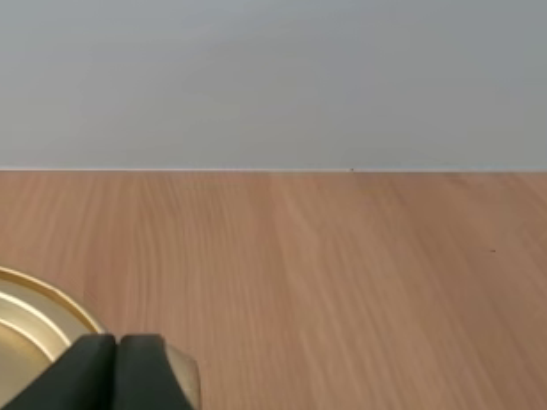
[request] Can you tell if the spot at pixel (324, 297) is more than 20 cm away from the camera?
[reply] Yes.
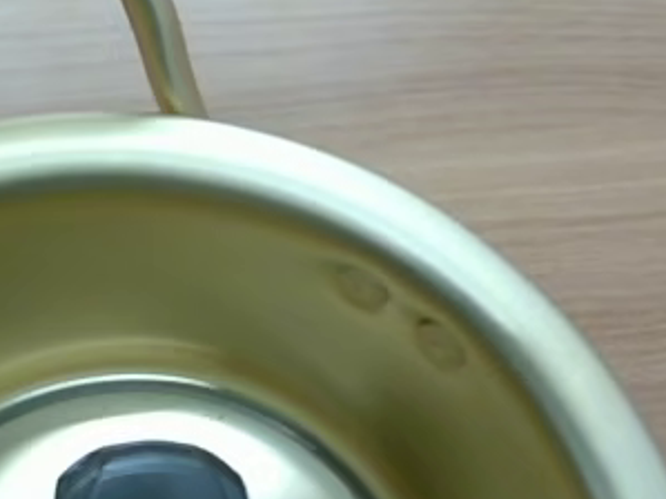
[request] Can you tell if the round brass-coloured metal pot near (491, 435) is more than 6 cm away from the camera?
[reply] Yes.
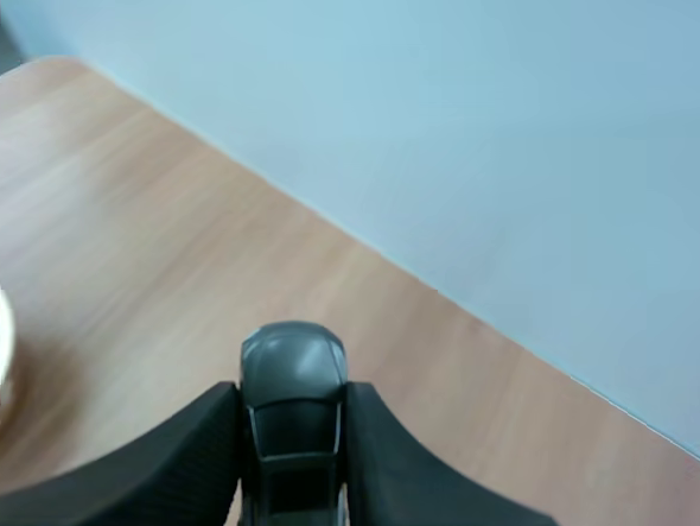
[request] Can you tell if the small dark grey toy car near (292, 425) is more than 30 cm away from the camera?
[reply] No.
